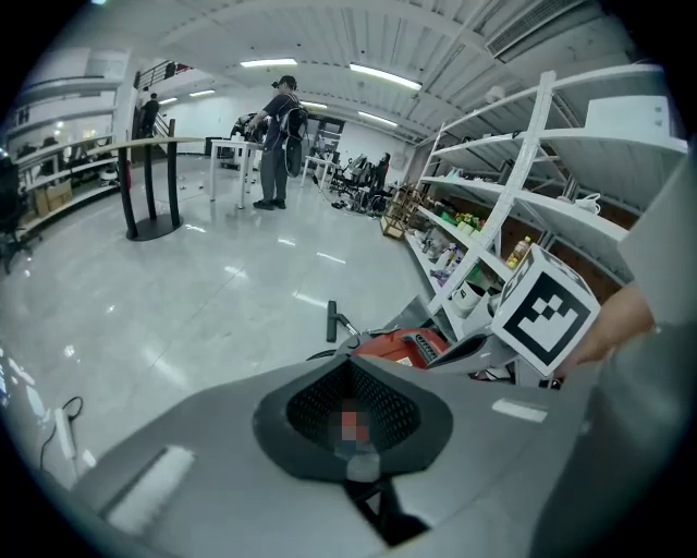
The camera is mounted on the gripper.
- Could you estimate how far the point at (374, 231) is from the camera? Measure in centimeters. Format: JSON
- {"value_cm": 245.5}
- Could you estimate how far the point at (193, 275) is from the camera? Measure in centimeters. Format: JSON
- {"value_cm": 77.3}
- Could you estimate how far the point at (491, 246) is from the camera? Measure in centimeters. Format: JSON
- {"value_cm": 92.2}
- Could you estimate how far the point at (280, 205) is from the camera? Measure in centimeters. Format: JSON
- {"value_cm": 206.9}
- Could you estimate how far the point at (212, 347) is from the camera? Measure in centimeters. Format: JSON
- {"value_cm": 54.6}
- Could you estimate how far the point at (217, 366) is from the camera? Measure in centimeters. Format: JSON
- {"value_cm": 49.7}
